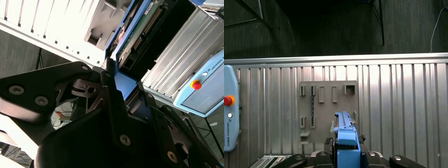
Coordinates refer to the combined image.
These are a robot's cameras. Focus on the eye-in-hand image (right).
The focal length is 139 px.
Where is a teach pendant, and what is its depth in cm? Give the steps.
Location: (229, 112)
Opposite edges: (231, 66), (231, 150)
Apparent size = 150 - 66 = 84 px
True size ≈ 28.5 cm
Depth = focal length × true size / apparent size = 139 × 28.5 / 84 = 47.2 cm
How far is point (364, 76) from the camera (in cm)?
49.4
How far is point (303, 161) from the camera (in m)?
0.097
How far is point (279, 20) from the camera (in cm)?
135.1
